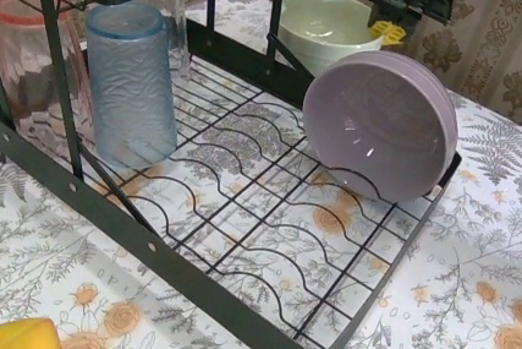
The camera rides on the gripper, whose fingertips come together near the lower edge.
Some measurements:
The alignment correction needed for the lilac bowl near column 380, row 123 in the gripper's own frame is 9.1 cm right and 10.3 cm down.
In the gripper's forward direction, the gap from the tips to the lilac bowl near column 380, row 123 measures 38.2 cm.
